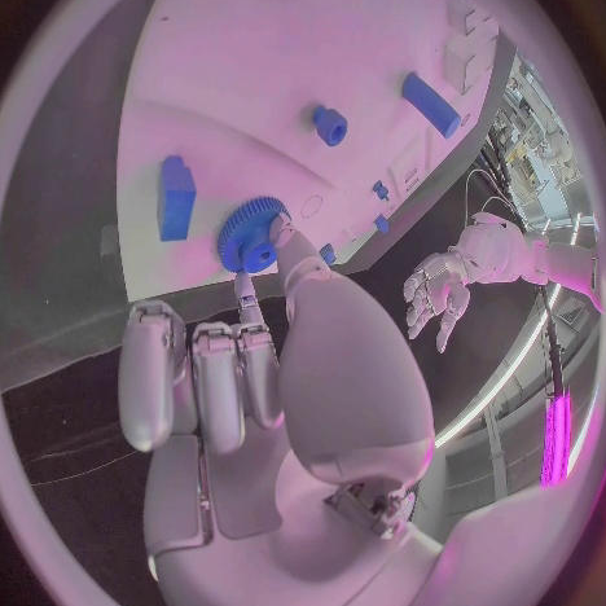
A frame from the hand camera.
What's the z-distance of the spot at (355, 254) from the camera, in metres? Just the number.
0.407
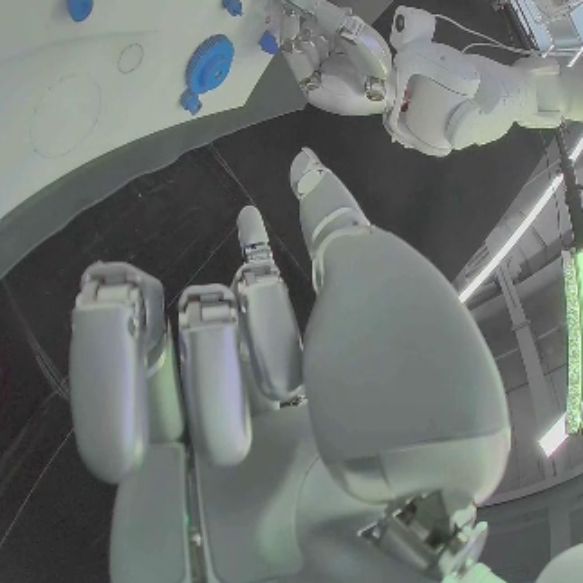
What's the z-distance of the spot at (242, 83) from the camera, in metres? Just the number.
0.323
